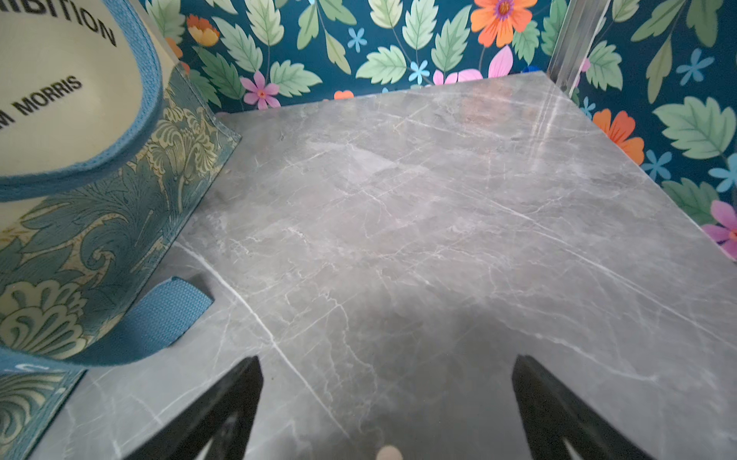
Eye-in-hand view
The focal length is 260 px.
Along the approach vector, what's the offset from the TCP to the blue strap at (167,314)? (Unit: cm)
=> 7.8
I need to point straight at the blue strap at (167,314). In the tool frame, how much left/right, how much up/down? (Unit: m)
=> 0.156 left, 0.051 down
